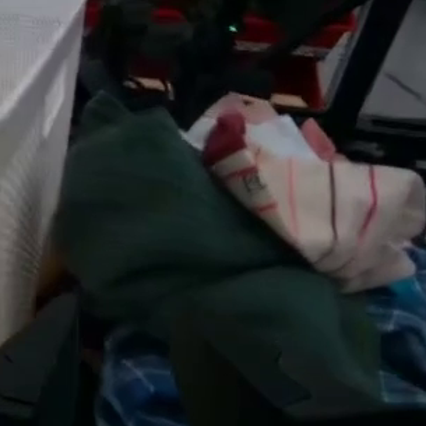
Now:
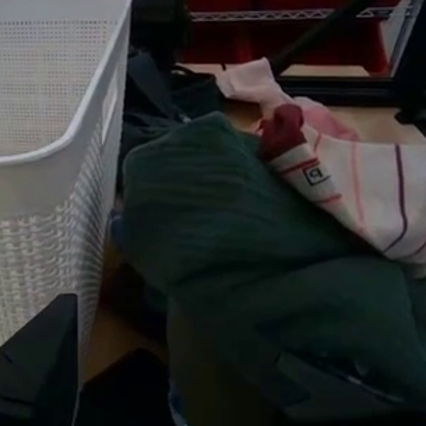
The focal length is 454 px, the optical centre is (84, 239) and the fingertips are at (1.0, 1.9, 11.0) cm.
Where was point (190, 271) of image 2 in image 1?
[128, 273]
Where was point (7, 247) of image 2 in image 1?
out of view
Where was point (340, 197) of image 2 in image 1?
[275, 207]
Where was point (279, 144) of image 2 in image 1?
[221, 149]
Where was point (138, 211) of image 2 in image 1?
[77, 205]
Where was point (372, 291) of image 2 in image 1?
[302, 301]
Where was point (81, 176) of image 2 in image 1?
[16, 164]
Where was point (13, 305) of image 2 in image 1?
out of view
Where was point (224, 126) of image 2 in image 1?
[167, 125]
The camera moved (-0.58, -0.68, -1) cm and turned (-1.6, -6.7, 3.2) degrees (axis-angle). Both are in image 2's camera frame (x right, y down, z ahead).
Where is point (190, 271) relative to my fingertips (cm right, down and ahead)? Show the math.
Match in image 1: (128, 273)
Lens distortion: small
Without the rotation = (128, 273) rotated by (1.6, 6.7, -3.2) degrees = (184, 257)
Parallax in y = 257 - 271 = -14 px
Pixels from centre = 257 - 239 = 18 px
Depth = (focal length * move down - pixels from centre * move ahead) / parallax = (454 * (-0.68) - 18 * (-1)) / (-14) = (-308.72 - (-18)) / (-14) = -290.72 / (-14) = 20.8 cm
Right of the camera = (x - centre x) * depth / focal length = (190 - 84) * 20.8 / 454 = 4.9 cm
Down from the camera = (y - centre y) * depth / focal length = (271 - 239) * 20.8 / 454 = 1.5 cm
Offset = (right, down, depth) - fingertips = (4.9, 1.5, 20.8) - (1.0, 1.9, 11.0) = (3.9, -0.4, 9.8) cm
Between the fingers? no
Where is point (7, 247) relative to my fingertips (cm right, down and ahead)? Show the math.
Match in image 1: out of view, so can't triangulate
Depth by eye: about 17.2 cm
Right of the camera = (x - centre x) * depth / focal length = (7 - 84) * 17.2 / 454 = -2.9 cm
Down from the camera = (y - centre y) * depth / focal length = (247 - 239) * 17.2 / 454 = 0.3 cm
Offset = (right, down, depth) - fingertips = (-2.9, 0.3, 17.2) - (1.0, 1.9, 11.0) = (-3.9, -1.6, 6.2) cm
Between the fingers? no
